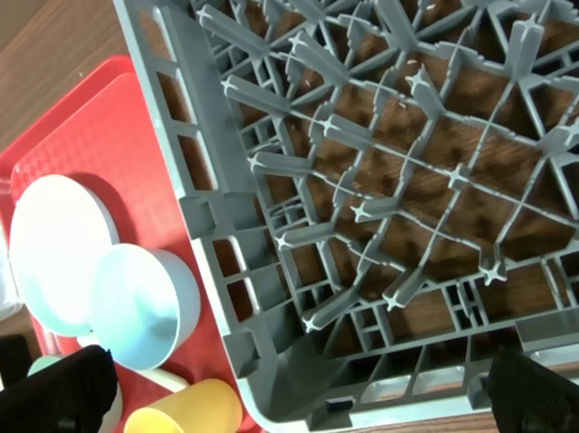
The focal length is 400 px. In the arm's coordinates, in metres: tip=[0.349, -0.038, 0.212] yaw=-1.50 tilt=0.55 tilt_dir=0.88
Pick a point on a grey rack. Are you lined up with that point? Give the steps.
Grey rack: at (315, 389)
Going straight down, the gripper lands at: (421, 252)
Gap right in the image: about -0.061 m
Gap up in the image: about -0.093 m
Image right, in the arm's axes = (cos(yaw), sin(yaw)) = (cos(-1.50), sin(-1.50)) = (0.071, -0.997)
Image up, in the arm's axes = (-sin(yaw), cos(yaw)) = (0.997, 0.071)
Move = gap right * image right + gap up * image up = -0.061 * (0.071, -0.997) + (-0.093) * (0.997, 0.071) = (-0.097, 0.054) m
Target = tip + move = (0.349, -0.038) + (-0.097, 0.054) = (0.252, 0.016) m
Length of the move = sqrt((-0.097)^2 + 0.054^2) = 0.111 m
Lined up (within 0.02 m)? 0.111 >= 0.02, so no
